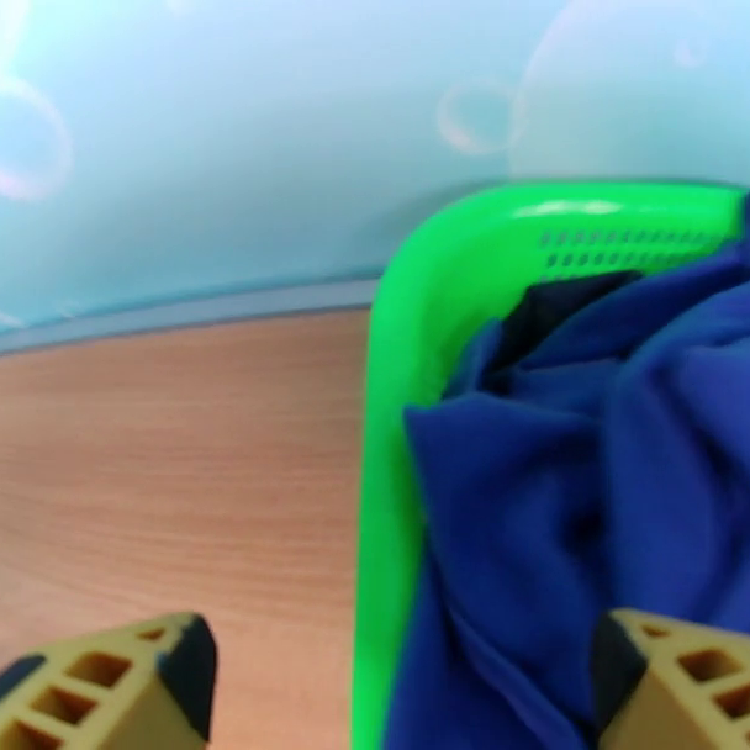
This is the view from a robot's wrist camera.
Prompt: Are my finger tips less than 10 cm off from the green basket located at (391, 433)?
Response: Yes.

